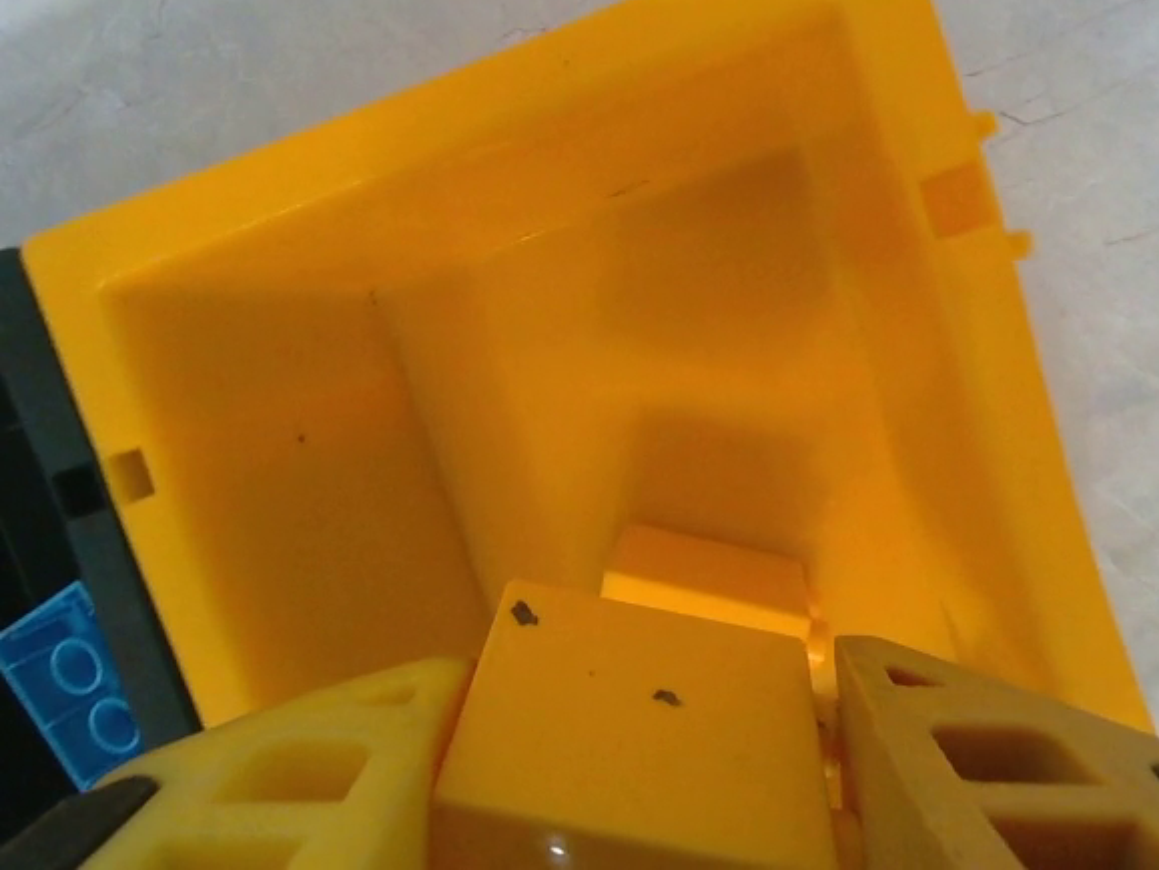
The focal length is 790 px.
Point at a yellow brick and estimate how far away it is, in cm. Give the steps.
Location: (632, 750)
Opposite edges: (458, 727), (817, 727)
Size in pixels = 817 - 458 = 359 px
Actual size: about 3.5 cm
Distance from the camera = focal length * actual size / size in pixels = 790 * 3.5 / 359 = 7.7 cm
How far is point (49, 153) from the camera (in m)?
0.189
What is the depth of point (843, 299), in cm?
16.2
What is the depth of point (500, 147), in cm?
10.0
